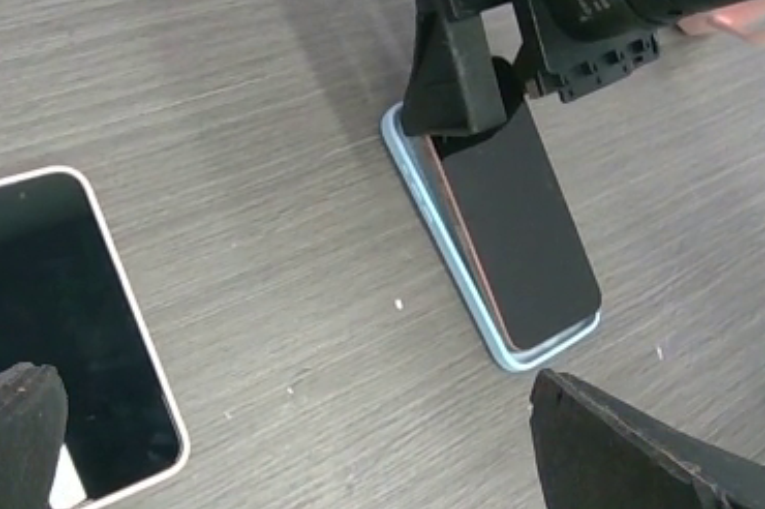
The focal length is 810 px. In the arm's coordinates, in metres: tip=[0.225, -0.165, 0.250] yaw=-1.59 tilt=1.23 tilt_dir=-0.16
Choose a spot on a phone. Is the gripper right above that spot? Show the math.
Phone: at (25, 259)
Where the gripper would land: (99, 483)
Offset right in the image ≈ -0.040 m
Offset up in the image ≈ 0.095 m
Image right, in the arm's axes = (cos(yaw), sin(yaw)) = (cos(-1.59), sin(-1.59)) = (-0.019, -1.000)
Image up, in the arm's axes = (-sin(yaw), cos(yaw)) = (1.000, -0.019)
Move = offset right × image right + offset up × image up = -0.040 × (-0.019, -1.000) + 0.095 × (1.000, -0.019) = (0.096, 0.038) m
Goal = tip + move = (0.225, -0.165) + (0.096, 0.038) = (0.321, -0.127) m
Length of the move = √(0.096² + 0.038²) = 0.103 m
Lined up (within 0.02 m)? 0.103 ≥ 0.02, so no
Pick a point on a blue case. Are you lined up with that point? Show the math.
Blue case: at (515, 361)
Where the gripper would land: (99, 483)
Offset right in the image ≈ 0.222 m
Offset up in the image ≈ 0.074 m
Image right, in the arm's axes = (cos(yaw), sin(yaw)) = (cos(-1.59), sin(-1.59)) = (-0.019, -1.000)
Image up, in the arm's axes = (-sin(yaw), cos(yaw)) = (1.000, -0.019)
Move = offset right × image right + offset up × image up = 0.222 × (-0.019, -1.000) + 0.074 × (1.000, -0.019) = (0.070, -0.223) m
Goal = tip + move = (0.225, -0.165) + (0.070, -0.223) = (0.295, -0.388) m
Length of the move = √(0.070² + (-0.223)²) = 0.234 m
Lined up (within 0.02 m)? 0.234 ≥ 0.02, so no
